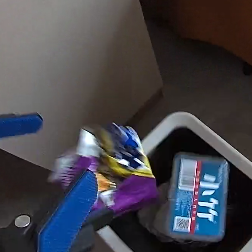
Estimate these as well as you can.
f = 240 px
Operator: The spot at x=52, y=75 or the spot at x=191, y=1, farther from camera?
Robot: The spot at x=191, y=1
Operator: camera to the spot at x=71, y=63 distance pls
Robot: 35.0cm
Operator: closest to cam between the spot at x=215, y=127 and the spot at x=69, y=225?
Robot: The spot at x=69, y=225
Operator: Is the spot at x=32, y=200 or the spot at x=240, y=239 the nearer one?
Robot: The spot at x=240, y=239
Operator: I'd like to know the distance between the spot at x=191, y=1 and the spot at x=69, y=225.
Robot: 51.4cm
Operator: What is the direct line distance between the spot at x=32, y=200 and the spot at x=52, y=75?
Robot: 48.7cm
